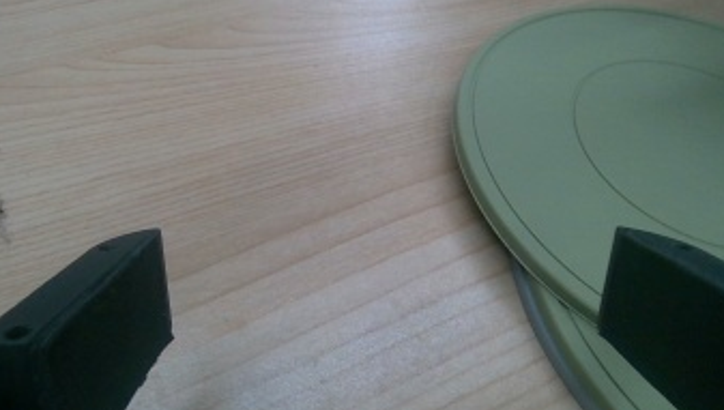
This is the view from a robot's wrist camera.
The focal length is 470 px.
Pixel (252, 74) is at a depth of 7.2 in.
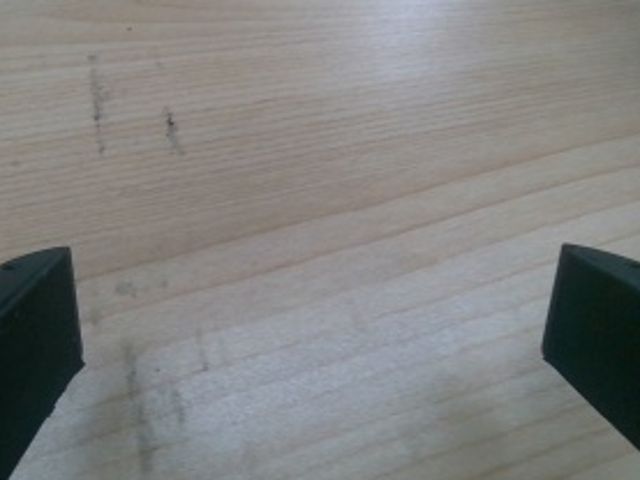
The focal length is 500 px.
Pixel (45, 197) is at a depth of 5.1 in.
